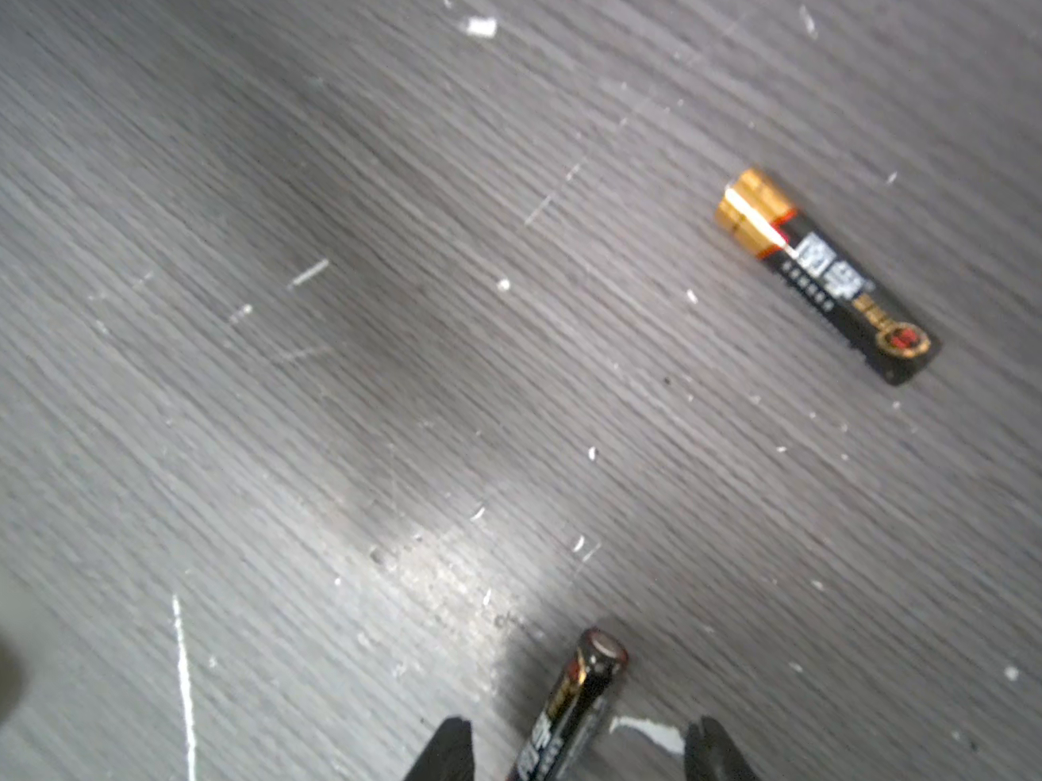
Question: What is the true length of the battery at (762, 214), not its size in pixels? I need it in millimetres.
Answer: 43 mm

